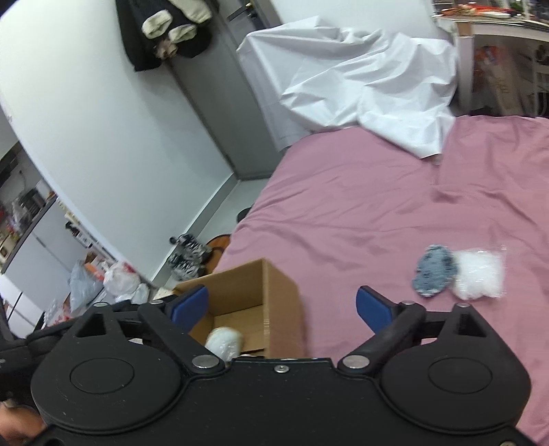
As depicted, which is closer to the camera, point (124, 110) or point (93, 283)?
point (124, 110)

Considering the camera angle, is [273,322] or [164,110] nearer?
[273,322]

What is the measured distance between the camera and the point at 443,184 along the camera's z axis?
1.138 ft

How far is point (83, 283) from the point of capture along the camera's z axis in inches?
58.74

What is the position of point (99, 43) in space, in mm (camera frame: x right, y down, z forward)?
(-957, -962, 822)

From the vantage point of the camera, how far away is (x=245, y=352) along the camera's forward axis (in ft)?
1.031

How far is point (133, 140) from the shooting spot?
44.96 inches

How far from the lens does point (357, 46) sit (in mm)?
666

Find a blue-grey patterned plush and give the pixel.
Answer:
[434, 274]

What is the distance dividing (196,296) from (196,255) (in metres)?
1.172

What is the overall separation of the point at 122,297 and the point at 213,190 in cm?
88.2

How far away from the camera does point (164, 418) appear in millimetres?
36

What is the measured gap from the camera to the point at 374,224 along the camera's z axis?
1.217ft

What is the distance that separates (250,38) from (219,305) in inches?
28.92

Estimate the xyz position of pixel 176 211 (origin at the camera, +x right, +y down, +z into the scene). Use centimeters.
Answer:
(-60.6, -8.6, 139.3)

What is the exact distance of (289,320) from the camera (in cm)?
26.6

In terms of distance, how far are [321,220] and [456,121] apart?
1.260ft

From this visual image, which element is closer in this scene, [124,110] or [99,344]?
[99,344]
